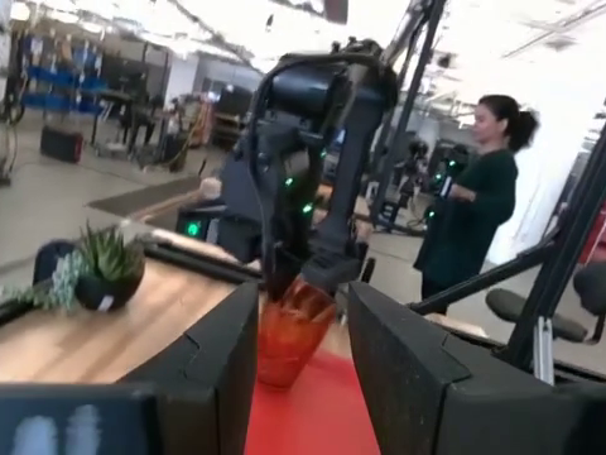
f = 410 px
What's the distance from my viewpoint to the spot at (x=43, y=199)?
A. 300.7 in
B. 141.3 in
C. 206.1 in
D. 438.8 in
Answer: B. 141.3 in
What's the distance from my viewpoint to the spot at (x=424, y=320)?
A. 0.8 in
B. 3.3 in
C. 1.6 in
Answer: B. 3.3 in
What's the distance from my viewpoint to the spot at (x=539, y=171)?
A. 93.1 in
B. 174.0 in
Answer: B. 174.0 in
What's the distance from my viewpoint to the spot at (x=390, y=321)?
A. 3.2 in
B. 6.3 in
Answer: A. 3.2 in
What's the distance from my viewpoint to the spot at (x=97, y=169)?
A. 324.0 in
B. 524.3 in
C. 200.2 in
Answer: C. 200.2 in
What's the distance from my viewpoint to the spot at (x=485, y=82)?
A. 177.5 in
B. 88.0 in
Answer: A. 177.5 in
